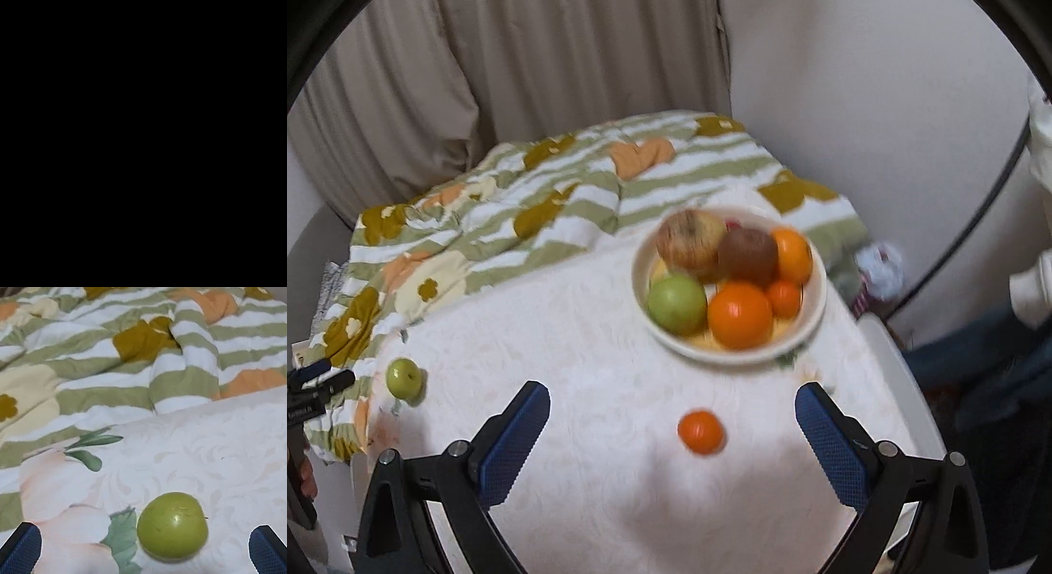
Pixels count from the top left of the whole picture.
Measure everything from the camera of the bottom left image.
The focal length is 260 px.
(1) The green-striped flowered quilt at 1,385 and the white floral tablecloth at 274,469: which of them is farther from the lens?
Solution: The green-striped flowered quilt.
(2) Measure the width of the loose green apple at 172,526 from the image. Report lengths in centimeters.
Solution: Roughly 5.3 centimeters.
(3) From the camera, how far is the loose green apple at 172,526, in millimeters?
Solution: Roughly 179 millimeters.
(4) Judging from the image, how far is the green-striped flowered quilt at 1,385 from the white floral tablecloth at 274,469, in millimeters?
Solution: Roughly 564 millimeters.
